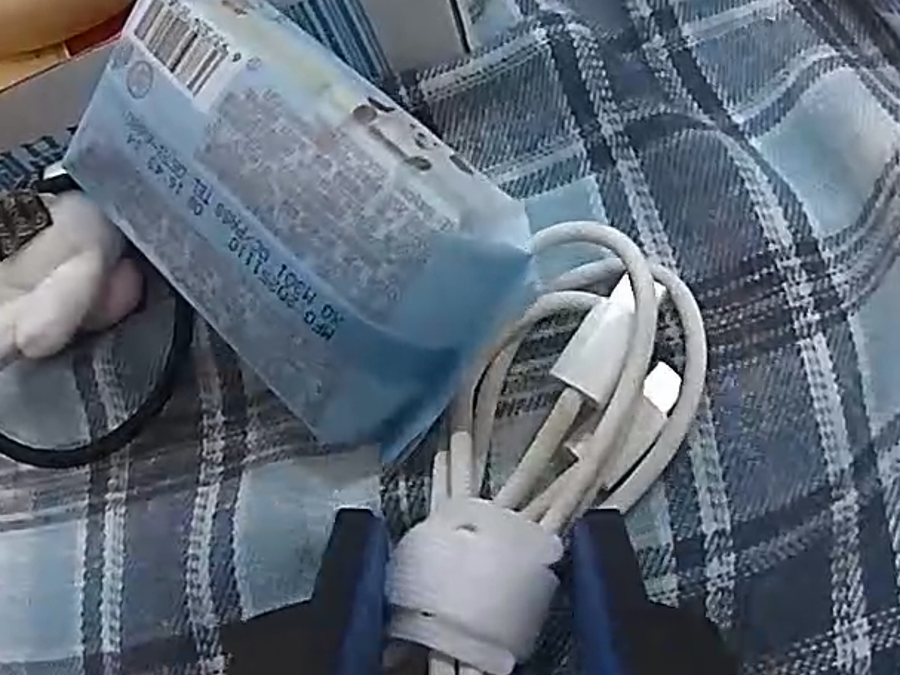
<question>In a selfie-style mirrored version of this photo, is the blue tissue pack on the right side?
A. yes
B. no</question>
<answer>A</answer>
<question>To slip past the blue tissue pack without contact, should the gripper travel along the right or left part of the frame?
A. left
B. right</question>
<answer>B</answer>
